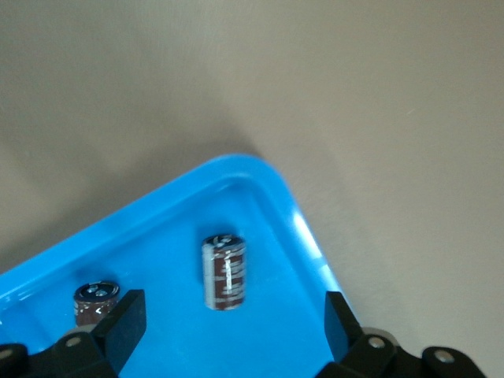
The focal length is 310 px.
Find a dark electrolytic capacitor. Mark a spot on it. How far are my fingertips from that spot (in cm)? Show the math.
Where the fingertips would meet: at (235, 307), depth: about 16.4 cm
Dark electrolytic capacitor: at (223, 250), depth: about 20.2 cm
Ahead = object depth - fingertip depth = 20.2 - 16.4 = 3.8 cm
Right of the fingertips: about -1.0 cm
Down from the fingertips: about -2.4 cm
Total distance = sqrt(ahead^2 + right^2 + down^2) = sqrt(3.8^2 + (-1.0)^2 + (-2.4)^2) = 4.6 cm
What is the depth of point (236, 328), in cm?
23.9
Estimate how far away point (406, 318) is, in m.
0.25
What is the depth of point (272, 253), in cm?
22.8
